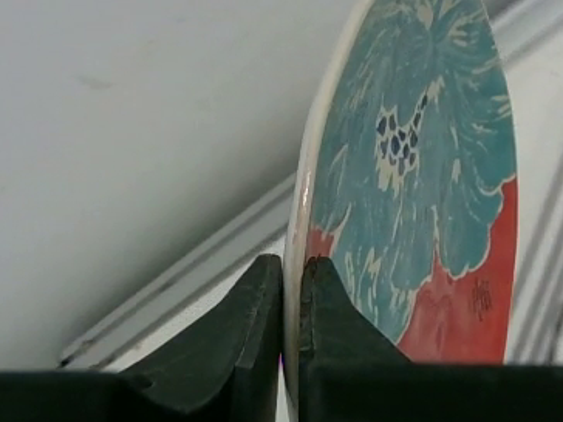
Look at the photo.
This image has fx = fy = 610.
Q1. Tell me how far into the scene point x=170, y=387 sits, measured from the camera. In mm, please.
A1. approx. 71 millimetres

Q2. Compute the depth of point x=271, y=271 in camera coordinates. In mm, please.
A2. approx. 131 millimetres

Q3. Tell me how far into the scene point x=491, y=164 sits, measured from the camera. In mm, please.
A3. approx. 260 millimetres

